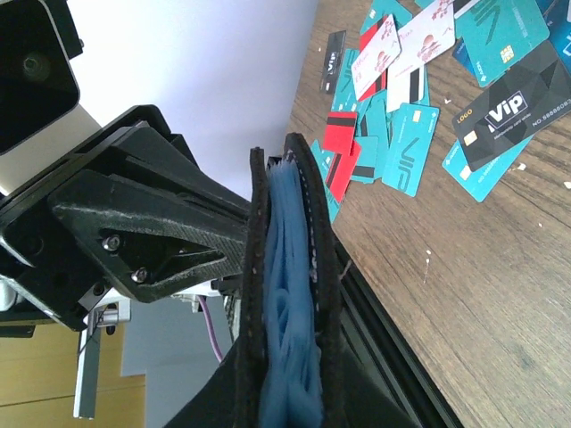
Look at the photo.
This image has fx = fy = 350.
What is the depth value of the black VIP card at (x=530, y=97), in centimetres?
approx. 23.8 cm

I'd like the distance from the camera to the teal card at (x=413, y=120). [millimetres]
approx. 344 mm

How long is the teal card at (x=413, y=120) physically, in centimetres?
approx. 8.5 cm

